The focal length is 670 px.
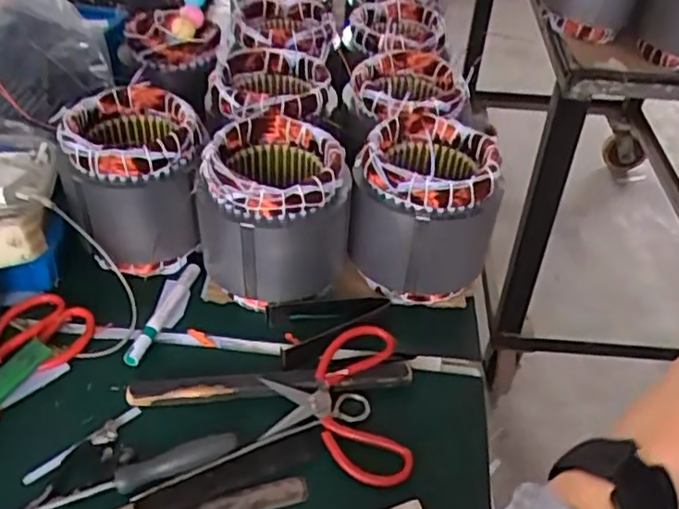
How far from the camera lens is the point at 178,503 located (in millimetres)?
547

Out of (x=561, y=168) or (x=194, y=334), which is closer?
(x=194, y=334)

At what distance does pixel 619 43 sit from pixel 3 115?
36.33 inches

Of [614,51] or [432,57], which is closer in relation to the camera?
[432,57]

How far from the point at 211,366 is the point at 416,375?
0.658 feet

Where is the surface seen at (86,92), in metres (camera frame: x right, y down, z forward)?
(-0.280, -0.180, 0.737)

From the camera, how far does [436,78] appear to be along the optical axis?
33.26 inches

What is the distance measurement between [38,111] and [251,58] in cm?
25.2

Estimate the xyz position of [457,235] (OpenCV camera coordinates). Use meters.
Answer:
(0.118, -0.019, 0.666)

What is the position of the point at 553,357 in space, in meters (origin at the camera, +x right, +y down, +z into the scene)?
(0.457, 0.220, 1.420)

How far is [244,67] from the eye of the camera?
2.759 ft

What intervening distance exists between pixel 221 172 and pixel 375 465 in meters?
0.288

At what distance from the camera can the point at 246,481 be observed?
564 mm

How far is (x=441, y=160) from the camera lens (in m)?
0.751

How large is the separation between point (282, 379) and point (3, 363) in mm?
262

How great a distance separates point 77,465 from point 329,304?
27.7 centimetres

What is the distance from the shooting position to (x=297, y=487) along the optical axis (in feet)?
1.854

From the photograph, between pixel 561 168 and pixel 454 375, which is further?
pixel 561 168

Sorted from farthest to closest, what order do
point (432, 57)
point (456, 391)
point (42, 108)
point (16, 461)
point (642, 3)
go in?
point (642, 3) → point (432, 57) → point (42, 108) → point (456, 391) → point (16, 461)

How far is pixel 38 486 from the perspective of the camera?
55.7cm

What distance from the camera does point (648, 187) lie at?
2.157 metres

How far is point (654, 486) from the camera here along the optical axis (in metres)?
0.312

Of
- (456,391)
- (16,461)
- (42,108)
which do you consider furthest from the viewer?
(42,108)
